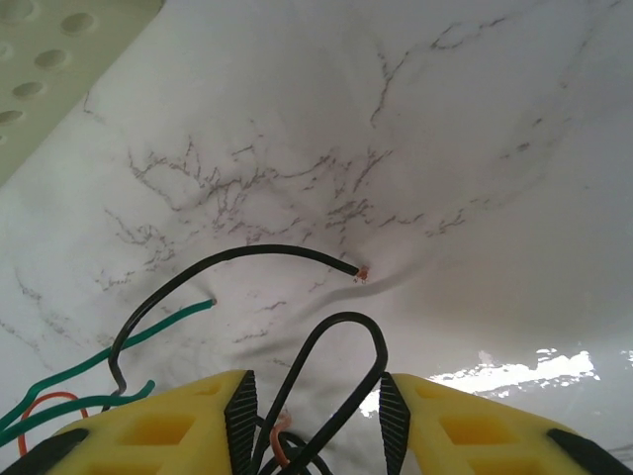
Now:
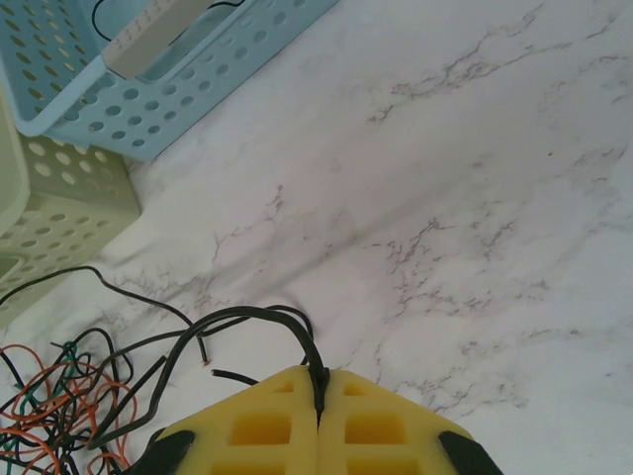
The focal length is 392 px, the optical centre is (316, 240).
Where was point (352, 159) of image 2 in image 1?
out of view
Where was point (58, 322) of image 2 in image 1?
[42, 233]
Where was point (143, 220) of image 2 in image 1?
[173, 17]
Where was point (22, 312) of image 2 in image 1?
out of view
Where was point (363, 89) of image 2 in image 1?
out of view
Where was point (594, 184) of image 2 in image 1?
out of view
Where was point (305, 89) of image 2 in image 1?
out of view
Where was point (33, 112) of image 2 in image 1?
out of view
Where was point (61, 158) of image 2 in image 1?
out of view
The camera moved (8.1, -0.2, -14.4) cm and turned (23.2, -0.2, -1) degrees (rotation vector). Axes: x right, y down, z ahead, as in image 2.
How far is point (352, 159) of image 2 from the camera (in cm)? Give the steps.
Same point in image 1: out of view, so can't triangulate
Depth ≈ 21.9 cm
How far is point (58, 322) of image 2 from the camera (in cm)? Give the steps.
Same point in image 1: (42, 233)
Lens distortion: small
Without the rotation = (42, 233) rotated by (-23.2, 0.2, 1) degrees = (22, 394)
Disparity in y = 394 - 322 = 72 px
Pixels from centre = 394 - 240 = 154 px
Depth = (focal length × move down - pixels from centre × move ahead) / disparity = (392 × (-0.2) - 154 × (-14.4)) / 72 = (-78.4 - (-2217.6)) / 72 = 2139.2 / 72 = 29.7 cm
